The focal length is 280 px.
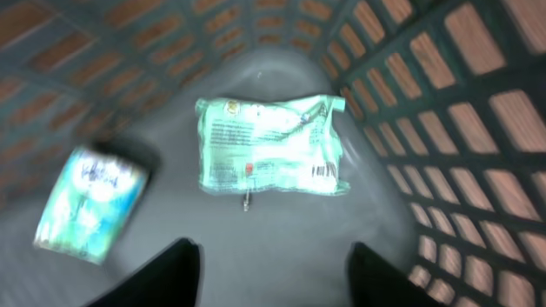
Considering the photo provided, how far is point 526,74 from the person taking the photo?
3.76 inches

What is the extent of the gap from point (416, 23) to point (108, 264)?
27.8 centimetres

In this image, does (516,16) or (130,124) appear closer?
(516,16)

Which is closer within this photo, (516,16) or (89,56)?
(516,16)

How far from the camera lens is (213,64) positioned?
0.21 meters

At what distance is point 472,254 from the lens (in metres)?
0.17

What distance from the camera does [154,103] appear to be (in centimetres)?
21.2

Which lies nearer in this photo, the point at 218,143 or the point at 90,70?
the point at 90,70

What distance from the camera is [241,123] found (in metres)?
0.21

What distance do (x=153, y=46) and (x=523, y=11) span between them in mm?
158

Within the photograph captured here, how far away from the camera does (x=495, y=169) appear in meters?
0.13

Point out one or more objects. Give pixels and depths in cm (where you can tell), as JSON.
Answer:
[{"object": "pale green packet", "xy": [270, 143], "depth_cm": 21.6}, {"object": "blurred teal packet", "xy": [92, 204], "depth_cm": 20.3}, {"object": "dark mesh basket", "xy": [480, 128]}]

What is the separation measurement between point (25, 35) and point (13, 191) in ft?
0.52

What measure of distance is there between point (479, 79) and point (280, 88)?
0.15 metres

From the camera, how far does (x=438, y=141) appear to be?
153 millimetres

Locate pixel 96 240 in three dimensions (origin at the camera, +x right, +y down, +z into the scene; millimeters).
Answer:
(-132, 65, 209)

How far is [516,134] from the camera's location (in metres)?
0.11

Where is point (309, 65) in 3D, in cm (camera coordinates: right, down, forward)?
(2.9, -7.2, 23.2)
